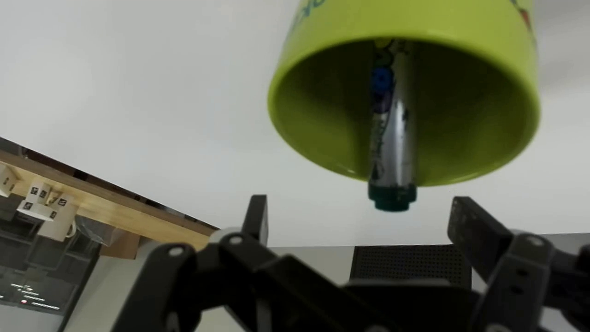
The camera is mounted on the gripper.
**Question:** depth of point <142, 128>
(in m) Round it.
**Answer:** approx. 0.39 metres

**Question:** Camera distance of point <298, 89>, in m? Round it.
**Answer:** approx. 0.14 metres

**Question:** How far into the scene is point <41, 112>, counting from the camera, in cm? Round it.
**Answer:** approx. 41 centimetres

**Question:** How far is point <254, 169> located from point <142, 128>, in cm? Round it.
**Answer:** approx. 14 centimetres

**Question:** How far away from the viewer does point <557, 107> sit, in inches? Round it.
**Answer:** approx. 9 inches

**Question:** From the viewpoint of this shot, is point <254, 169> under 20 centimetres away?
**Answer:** no

